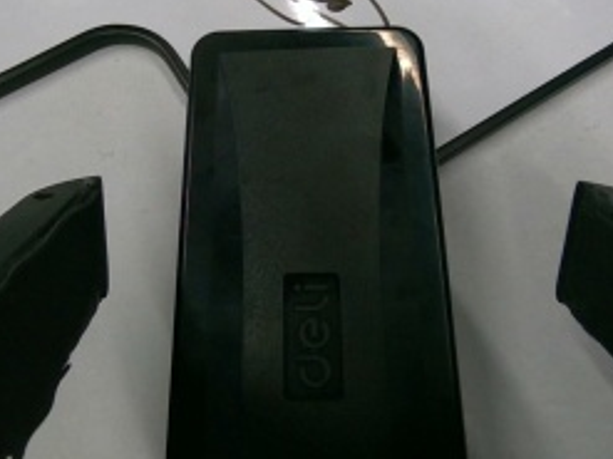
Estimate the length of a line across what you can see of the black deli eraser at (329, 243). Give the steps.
Real span ≈ 4.7 cm
Endpoints: (182, 243), (442, 243)
Apparent span = 442 − 182 = 260 px
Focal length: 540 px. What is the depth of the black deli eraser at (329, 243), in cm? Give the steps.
Depth = focal length × real span ÷ apparent span = 540 × 4.7 ÷ 260 = 9.8 cm
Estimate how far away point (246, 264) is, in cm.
9.7
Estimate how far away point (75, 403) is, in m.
0.12
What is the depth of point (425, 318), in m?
0.09
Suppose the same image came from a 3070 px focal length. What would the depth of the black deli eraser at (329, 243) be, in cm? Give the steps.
Depth = focal length × real span ÷ apparent span = 3070 × 4.7 ÷ 260 = 55.5 cm
